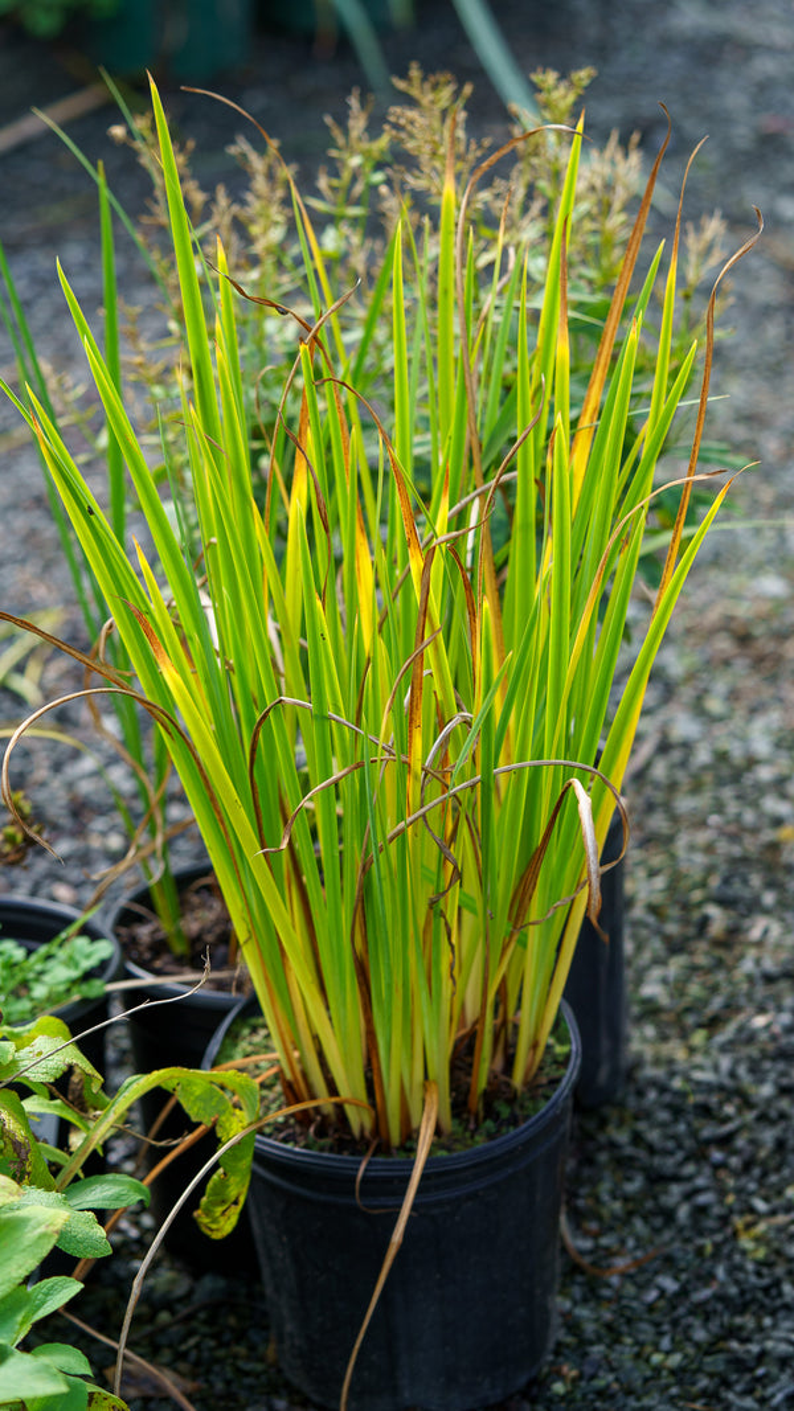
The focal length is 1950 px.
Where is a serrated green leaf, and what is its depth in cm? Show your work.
Location: (74, 1226)
Edge pixels: (25, 1186), (107, 1254)
Apparent size = sqrt((107 - 25)^2 + (1254 - 1186)^2) = 107 px
True size ≈ 5.2 cm
Distance from the camera = focal length * true size / apparent size = 1950 * 5.2 / 107 = 94.8 cm
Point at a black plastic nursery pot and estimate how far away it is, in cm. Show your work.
Location: (183, 1051)
Edge pixels: (146, 887), (203, 1268)
Apparent size = sqrt((203 - 146)^2 + (1268 - 887)^2) = 385 px
True size ≈ 25.5 cm
Distance from the camera = focal length * true size / apparent size = 1950 * 25.5 / 385 = 129.2 cm
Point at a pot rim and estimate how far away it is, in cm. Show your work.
Location: (434, 1161)
Edge pixels: (256, 1136), (559, 1116)
Apparent size = sqrt((559 - 256)^2 + (1136 - 1116)^2) = 304 px
True size ≈ 16.9 cm
Distance from the camera = focal length * true size / apparent size = 1950 * 16.9 / 304 = 108.4 cm
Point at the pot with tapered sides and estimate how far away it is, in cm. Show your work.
Location: (602, 987)
Edge pixels: (597, 1104), (617, 817)
Apparent size = sqrt((617 - 597)^2 + (1104 - 817)^2) = 288 px
True size ≈ 20.5 cm
Distance from the camera = focal length * true size / apparent size = 1950 * 20.5 / 288 = 138.8 cm
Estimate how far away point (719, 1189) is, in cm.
134.7
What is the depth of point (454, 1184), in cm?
109.3
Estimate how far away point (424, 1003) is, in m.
1.07
